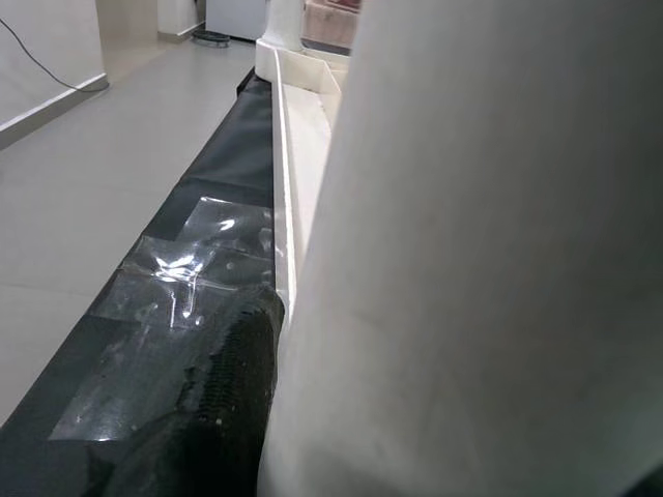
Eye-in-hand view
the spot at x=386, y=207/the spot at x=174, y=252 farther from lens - the spot at x=174, y=252
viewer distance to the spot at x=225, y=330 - 70 mm
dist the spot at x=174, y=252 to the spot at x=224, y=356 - 165 mm
